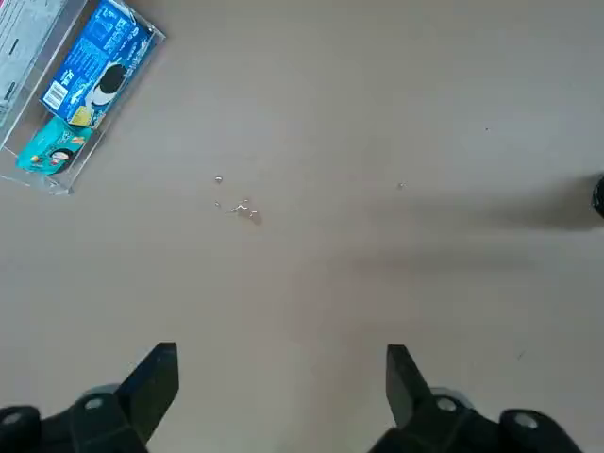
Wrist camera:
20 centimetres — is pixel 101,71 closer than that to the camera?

No

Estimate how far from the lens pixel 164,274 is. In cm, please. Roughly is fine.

64 centimetres

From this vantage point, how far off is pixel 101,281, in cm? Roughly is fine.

65 centimetres

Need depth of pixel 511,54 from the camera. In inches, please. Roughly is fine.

22 inches

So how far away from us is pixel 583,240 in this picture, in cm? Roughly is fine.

61 centimetres

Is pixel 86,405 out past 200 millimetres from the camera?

No

